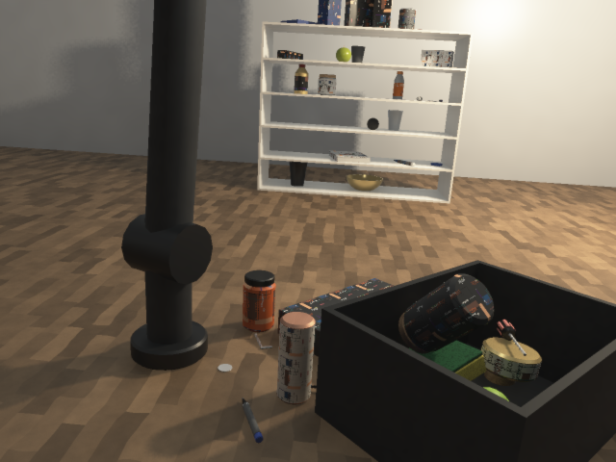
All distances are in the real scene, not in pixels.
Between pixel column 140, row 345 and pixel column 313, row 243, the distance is 0.803 m.
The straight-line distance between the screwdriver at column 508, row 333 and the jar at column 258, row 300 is 0.447 m.
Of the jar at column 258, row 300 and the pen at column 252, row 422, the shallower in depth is the pen.
